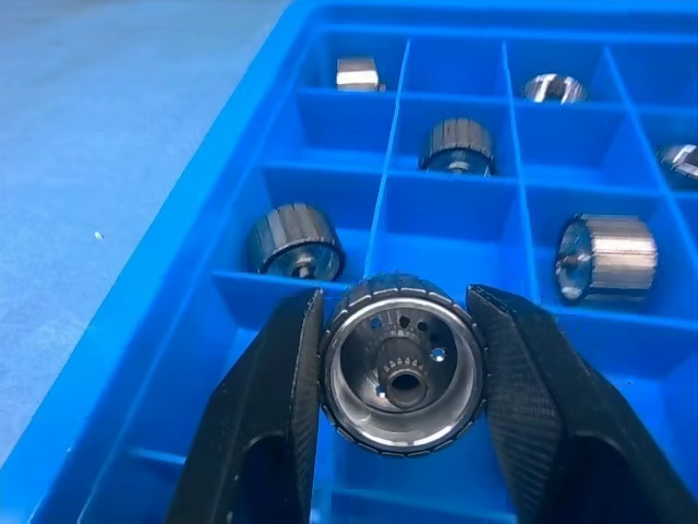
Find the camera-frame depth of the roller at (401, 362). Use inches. 3.4
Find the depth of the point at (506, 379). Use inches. 3.1
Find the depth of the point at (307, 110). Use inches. 8.0
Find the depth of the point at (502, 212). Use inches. 6.6
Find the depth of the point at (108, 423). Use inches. 3.7
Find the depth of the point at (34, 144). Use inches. 10.7
